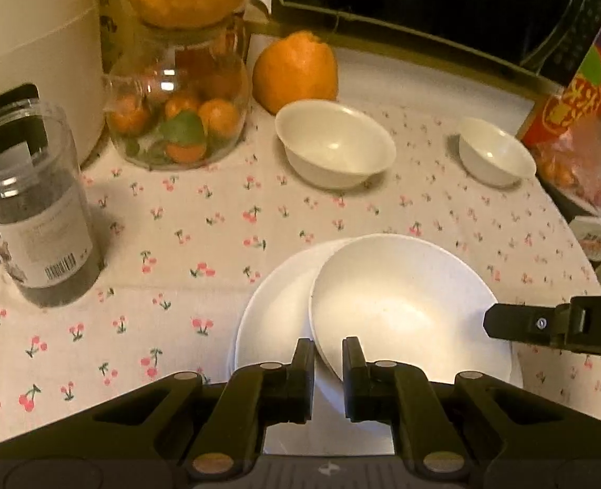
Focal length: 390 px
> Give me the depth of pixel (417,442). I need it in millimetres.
62mm
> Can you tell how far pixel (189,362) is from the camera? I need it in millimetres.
228mm
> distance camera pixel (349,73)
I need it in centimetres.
48.6cm
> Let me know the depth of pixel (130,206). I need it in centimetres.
29.6cm
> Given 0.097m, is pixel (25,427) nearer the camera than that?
no
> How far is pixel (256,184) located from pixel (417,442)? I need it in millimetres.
298mm
